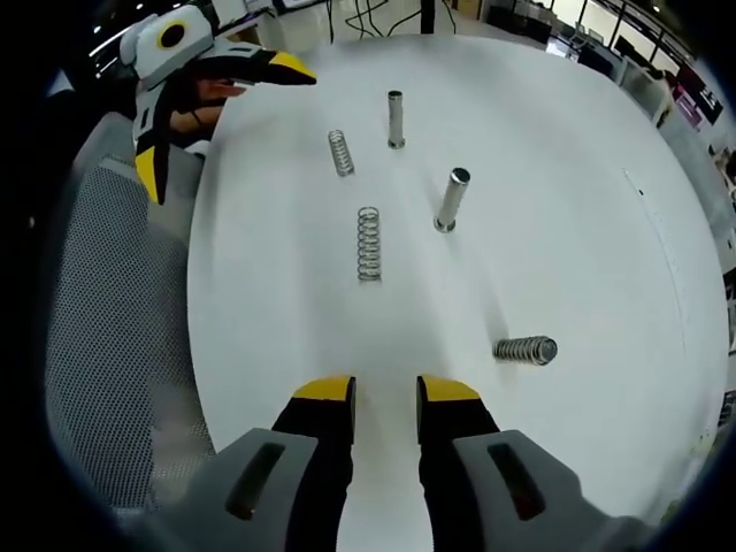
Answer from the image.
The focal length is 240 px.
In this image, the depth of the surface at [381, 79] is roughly two hundred fifty-eight millimetres.
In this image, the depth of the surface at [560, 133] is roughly two hundred sixteen millimetres.
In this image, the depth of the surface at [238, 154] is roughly two hundred twenty-eight millimetres.
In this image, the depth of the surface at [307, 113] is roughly two hundred forty millimetres.
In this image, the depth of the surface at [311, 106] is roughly two hundred forty-five millimetres.
